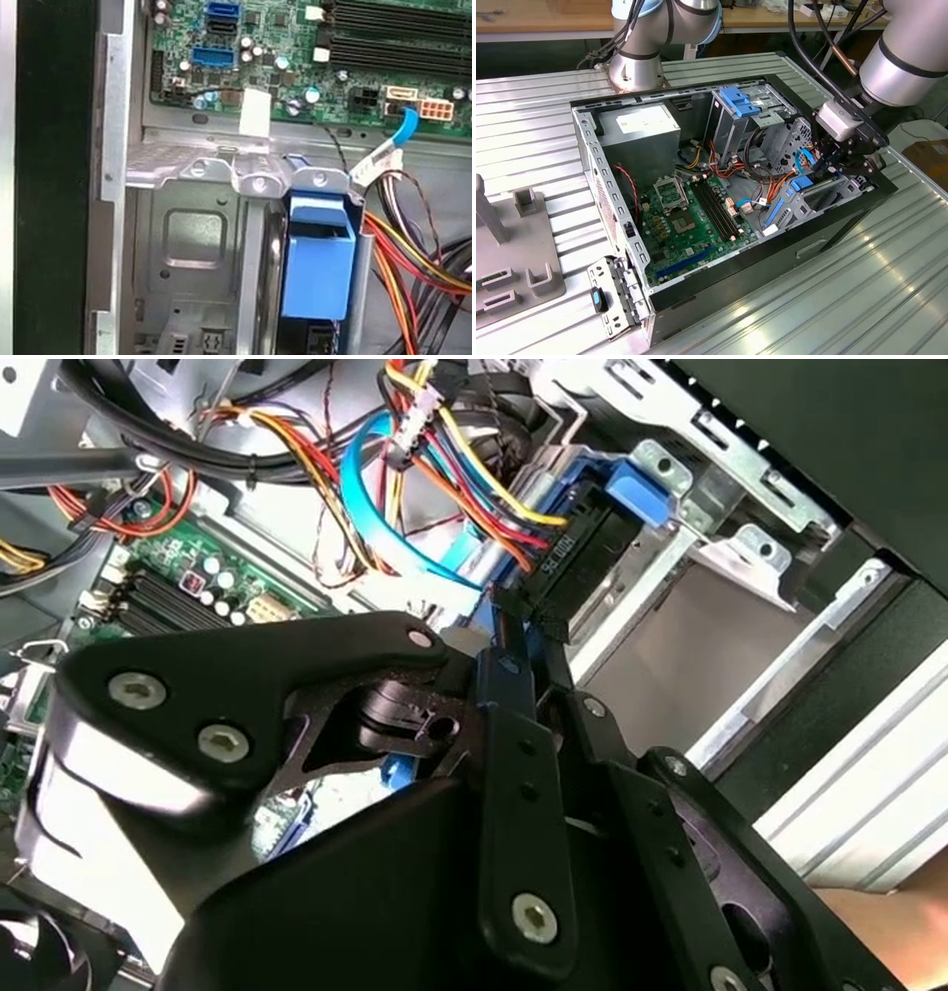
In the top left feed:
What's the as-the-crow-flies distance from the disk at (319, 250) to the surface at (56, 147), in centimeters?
8 centimeters

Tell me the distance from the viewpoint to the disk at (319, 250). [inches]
6 inches

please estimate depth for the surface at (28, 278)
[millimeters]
147 millimeters

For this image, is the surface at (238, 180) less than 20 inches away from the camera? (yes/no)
Yes

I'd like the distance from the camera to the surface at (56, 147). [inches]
6 inches

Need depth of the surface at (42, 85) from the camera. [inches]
6 inches

